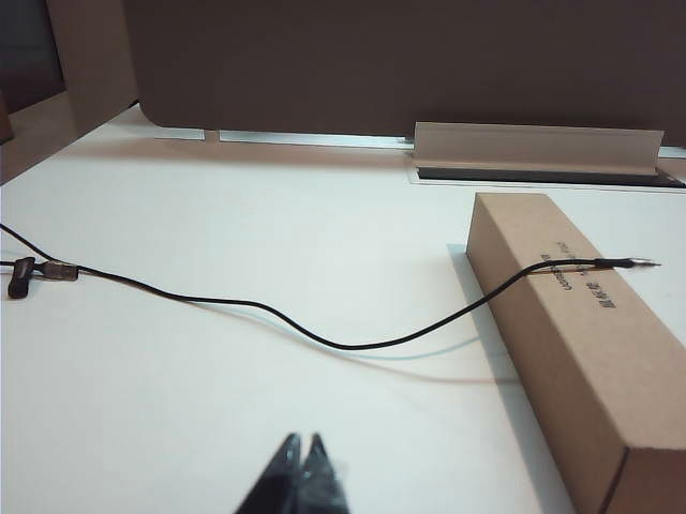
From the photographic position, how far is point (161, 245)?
0.47m

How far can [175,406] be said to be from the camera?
0.987 feet

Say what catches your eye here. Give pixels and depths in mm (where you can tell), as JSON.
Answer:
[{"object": "cardboard box", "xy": [584, 332], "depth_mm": 273}, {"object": "small cable clip", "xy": [20, 276]}, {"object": "black charging cable", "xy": [326, 342]}, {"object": "white table", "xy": [214, 427], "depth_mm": 287}]

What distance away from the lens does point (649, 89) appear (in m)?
0.70

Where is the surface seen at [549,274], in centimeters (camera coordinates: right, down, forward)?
(13.2, 1.1, 32.6)

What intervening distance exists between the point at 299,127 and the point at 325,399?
531mm

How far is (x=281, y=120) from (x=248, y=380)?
0.51 meters

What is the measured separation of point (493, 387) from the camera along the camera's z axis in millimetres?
325

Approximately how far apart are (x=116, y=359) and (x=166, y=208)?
0.827 feet

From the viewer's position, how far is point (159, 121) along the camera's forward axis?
75.2 cm

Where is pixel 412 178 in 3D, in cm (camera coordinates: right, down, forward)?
(8.2, -11.0, 66.6)

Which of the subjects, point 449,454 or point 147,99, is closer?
point 449,454

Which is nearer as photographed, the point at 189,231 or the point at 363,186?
the point at 189,231

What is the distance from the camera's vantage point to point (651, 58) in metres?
0.68

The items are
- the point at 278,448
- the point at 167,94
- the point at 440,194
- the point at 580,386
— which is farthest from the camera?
the point at 167,94

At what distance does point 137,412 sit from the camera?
0.970 ft

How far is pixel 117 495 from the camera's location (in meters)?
0.25

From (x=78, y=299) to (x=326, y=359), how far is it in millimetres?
212
